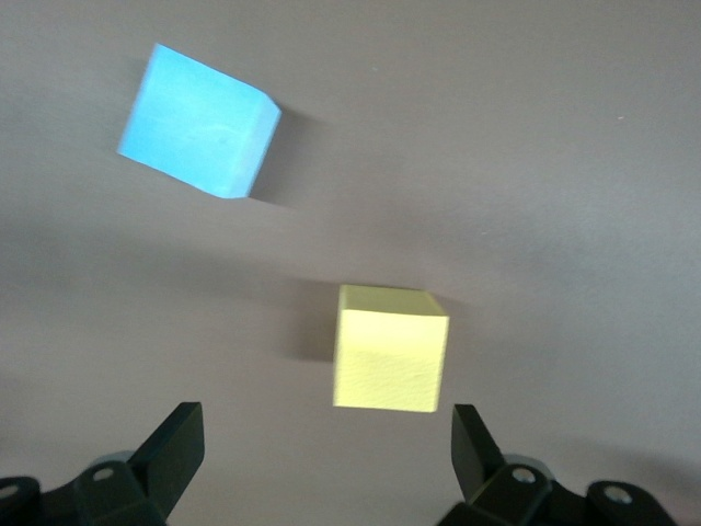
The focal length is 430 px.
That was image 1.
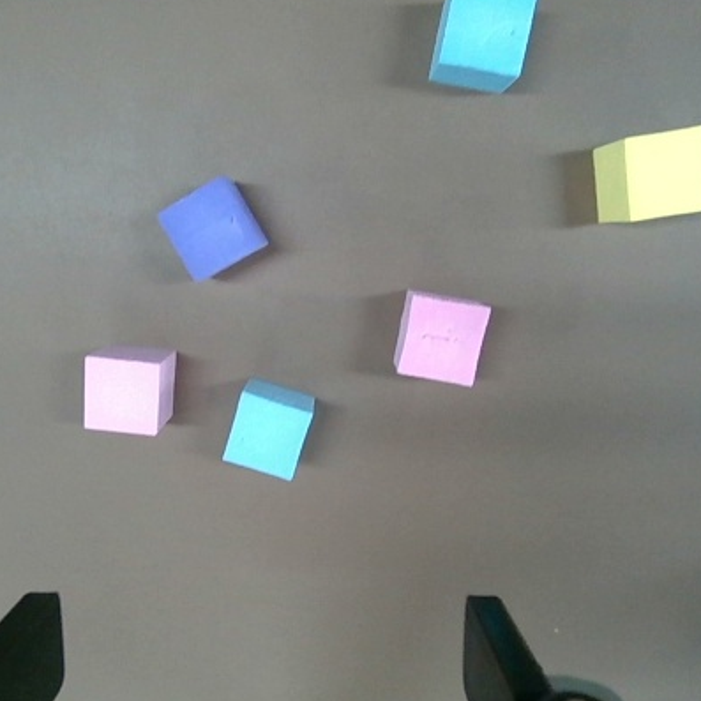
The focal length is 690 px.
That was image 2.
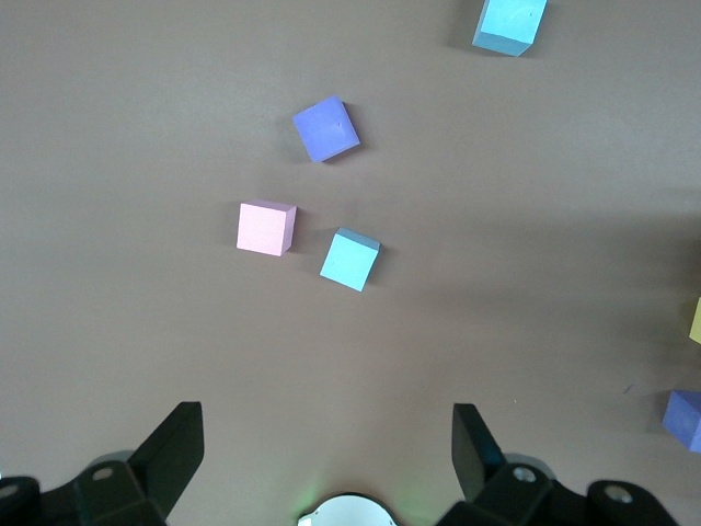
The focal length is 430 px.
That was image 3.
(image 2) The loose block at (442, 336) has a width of 6.6 centimetres.
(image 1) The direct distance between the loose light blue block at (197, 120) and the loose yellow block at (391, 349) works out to 16.3 centimetres.
